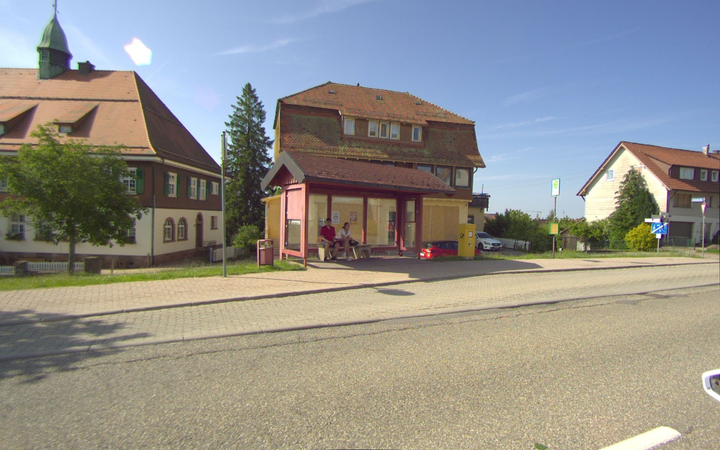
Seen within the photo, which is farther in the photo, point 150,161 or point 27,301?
point 150,161

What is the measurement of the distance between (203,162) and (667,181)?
1825 inches

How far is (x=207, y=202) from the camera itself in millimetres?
37767

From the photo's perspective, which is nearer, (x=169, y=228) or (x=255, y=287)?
(x=255, y=287)

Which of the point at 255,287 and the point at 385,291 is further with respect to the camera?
the point at 385,291

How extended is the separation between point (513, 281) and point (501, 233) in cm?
2612

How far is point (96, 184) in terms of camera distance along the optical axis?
21.7 meters

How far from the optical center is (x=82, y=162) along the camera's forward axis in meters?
21.8

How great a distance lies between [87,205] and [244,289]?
61.3 ft

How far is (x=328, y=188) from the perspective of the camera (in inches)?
500

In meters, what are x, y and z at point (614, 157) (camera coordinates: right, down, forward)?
(28.87, -7.78, 42.36)

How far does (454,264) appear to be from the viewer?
11.8 m

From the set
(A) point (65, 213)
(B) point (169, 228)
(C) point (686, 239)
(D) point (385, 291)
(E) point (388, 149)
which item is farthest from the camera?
(C) point (686, 239)

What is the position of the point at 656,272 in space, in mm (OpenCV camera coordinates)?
(9859, 1453, 12386)

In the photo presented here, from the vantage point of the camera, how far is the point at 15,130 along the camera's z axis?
1133 inches

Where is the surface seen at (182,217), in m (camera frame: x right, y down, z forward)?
(-16.01, -0.85, 32.74)

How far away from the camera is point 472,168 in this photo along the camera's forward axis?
94.3 feet

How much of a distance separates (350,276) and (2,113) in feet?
118

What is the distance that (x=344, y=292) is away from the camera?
781 centimetres

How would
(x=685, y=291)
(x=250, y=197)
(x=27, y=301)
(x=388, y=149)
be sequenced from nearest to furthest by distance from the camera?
(x=27, y=301), (x=685, y=291), (x=388, y=149), (x=250, y=197)

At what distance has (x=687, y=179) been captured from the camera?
128 ft

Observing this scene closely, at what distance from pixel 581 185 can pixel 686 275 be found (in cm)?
3782

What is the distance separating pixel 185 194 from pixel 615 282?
32457 millimetres
